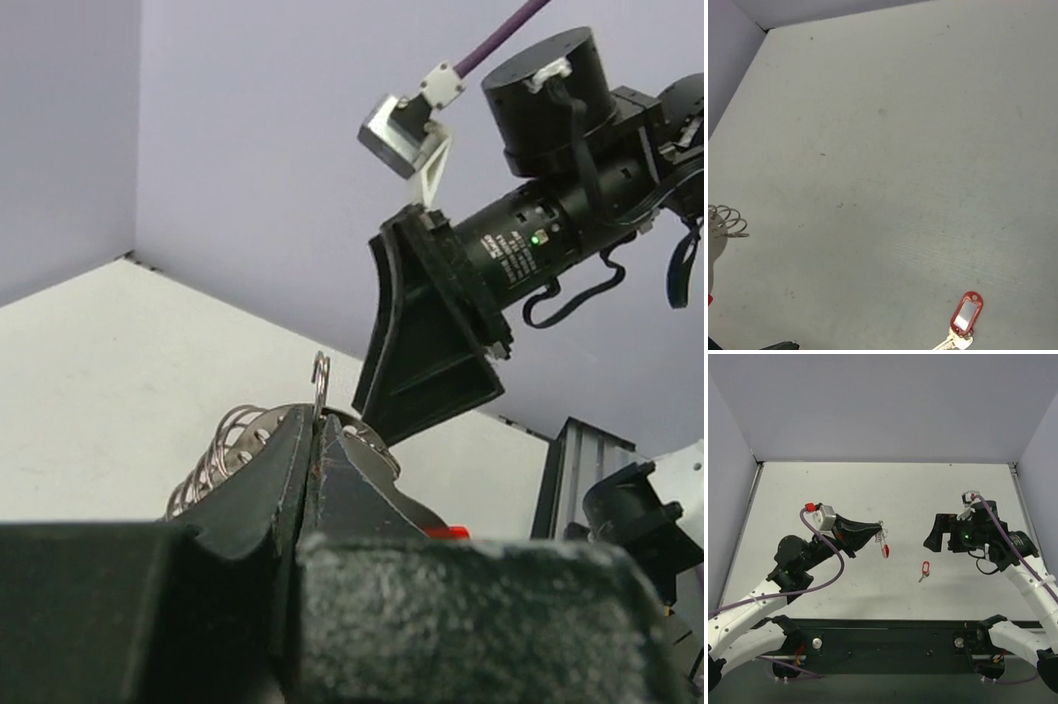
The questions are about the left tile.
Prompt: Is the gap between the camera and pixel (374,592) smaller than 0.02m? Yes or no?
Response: No

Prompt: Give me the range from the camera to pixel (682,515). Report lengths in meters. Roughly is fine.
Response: Maybe 0.44m.

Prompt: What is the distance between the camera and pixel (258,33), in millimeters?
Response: Looks like 732mm.

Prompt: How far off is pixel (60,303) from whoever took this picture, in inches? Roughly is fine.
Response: I'd say 30in.

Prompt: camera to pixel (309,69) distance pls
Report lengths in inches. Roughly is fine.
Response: It's roughly 29in from the lens.

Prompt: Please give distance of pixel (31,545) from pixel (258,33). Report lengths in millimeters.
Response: Roughly 821mm.

